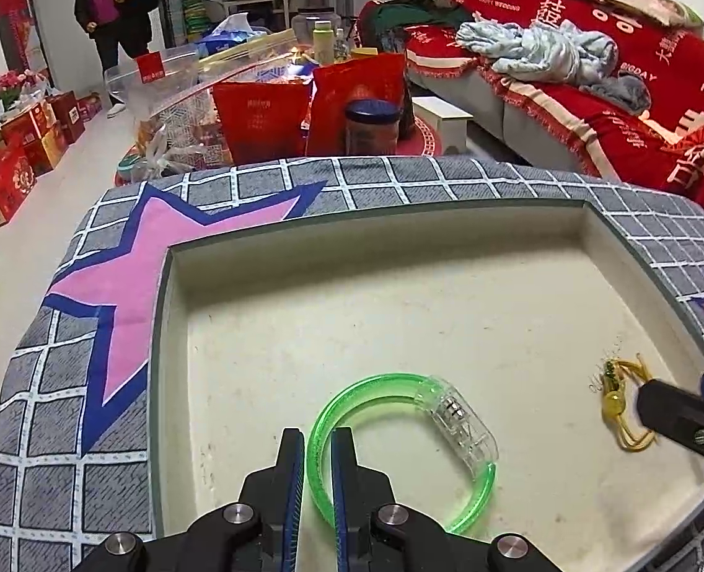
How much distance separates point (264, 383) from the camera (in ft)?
0.555

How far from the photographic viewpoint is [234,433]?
0.150 meters

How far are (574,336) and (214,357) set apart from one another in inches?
7.88

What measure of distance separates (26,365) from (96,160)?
2089 millimetres

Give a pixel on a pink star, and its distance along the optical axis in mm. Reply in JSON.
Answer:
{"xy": [118, 302], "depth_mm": 205}

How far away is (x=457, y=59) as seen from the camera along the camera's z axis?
4.861 feet

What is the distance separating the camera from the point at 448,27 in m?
1.971

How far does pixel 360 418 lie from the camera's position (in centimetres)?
15.7

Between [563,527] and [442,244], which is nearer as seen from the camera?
[563,527]

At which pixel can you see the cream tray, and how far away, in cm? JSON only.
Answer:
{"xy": [378, 265], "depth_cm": 22.4}

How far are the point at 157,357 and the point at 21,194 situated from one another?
85.28 inches

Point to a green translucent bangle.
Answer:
(403,451)

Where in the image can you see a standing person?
[114,17]

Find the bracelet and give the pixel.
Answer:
(620, 401)

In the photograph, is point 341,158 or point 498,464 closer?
point 498,464

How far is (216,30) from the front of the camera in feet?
2.606

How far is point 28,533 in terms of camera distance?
0.329ft

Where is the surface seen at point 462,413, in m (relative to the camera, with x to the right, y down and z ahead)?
(0.046, 0.051, 0.147)

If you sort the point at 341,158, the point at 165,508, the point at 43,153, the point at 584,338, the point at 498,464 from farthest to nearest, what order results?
1. the point at 43,153
2. the point at 341,158
3. the point at 584,338
4. the point at 498,464
5. the point at 165,508

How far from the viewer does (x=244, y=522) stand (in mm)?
63

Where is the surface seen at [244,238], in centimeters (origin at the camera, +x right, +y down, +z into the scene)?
(-5.6, -2.6, 19.6)

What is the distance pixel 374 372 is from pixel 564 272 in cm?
15.9
